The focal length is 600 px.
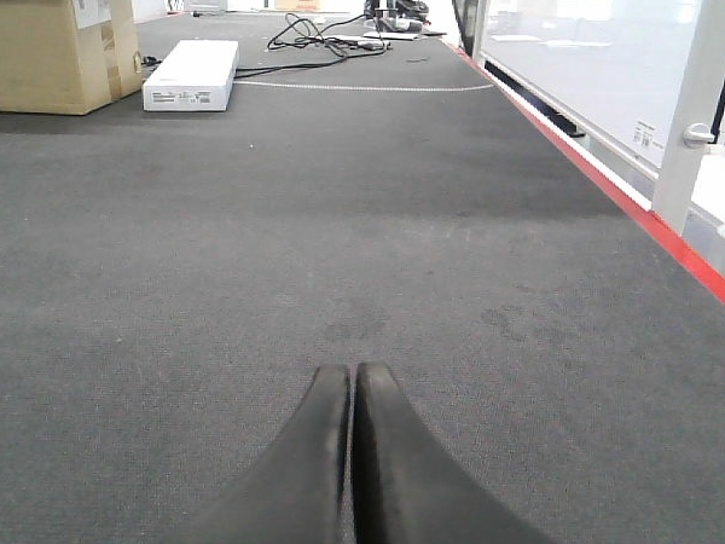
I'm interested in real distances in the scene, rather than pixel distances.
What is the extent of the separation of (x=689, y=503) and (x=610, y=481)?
3.8 cm

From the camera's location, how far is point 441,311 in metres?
0.47

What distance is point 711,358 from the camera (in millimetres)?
424

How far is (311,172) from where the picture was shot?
2.520 feet

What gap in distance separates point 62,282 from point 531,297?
38.3cm

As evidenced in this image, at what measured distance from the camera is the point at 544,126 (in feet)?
3.30

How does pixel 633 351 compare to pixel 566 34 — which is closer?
pixel 633 351

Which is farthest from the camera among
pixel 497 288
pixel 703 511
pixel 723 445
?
pixel 497 288

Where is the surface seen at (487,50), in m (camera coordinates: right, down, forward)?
(0.340, -0.603, 1.621)

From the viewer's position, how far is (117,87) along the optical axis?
3.539 feet

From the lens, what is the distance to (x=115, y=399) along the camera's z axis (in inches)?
14.31

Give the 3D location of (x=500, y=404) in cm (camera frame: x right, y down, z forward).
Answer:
(8.6, 8.2, 37.4)

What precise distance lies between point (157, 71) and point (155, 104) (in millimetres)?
119

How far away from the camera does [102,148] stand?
82.6cm

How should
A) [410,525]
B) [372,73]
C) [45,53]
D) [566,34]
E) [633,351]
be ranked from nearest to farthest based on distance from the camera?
[410,525]
[633,351]
[45,53]
[566,34]
[372,73]

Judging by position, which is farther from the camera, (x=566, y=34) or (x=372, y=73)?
(x=372, y=73)

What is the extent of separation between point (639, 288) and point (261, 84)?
98.4 cm

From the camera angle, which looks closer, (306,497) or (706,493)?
(306,497)

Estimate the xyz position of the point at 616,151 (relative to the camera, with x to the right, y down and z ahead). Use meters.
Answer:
(0.337, -0.160, 0.799)

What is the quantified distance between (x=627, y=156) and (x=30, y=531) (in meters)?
0.74

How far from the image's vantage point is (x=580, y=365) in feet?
1.35

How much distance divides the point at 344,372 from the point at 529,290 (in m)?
0.42

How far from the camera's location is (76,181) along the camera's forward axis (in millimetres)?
706
